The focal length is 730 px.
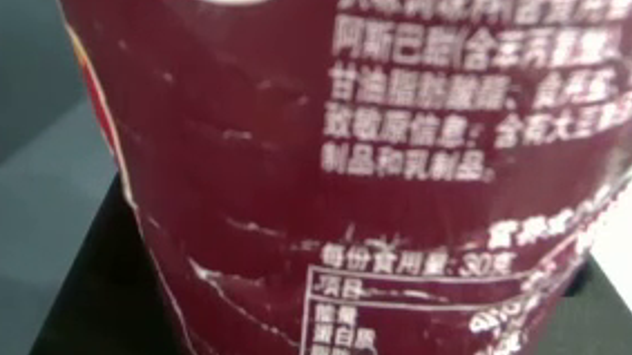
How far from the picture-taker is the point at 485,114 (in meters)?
0.044

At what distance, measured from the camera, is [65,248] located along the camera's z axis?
0.289 meters

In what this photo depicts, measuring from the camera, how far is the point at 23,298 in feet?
0.895

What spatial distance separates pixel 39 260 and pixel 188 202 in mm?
251

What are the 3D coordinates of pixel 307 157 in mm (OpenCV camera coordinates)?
(-1, -1, 47)

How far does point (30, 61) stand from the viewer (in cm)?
34.4

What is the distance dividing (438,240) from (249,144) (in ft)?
0.049

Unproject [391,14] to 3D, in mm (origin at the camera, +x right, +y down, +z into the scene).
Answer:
(4, -9, 39)

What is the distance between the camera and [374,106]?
0.143ft

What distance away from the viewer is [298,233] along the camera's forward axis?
5.3 cm

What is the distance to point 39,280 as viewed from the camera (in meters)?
0.279

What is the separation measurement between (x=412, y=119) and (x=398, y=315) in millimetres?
20

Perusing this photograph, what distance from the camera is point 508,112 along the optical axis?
4.4cm

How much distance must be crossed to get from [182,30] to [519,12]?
19 millimetres

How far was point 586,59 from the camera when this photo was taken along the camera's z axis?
43mm

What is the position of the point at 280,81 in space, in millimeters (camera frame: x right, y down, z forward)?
(-2, -6, 43)
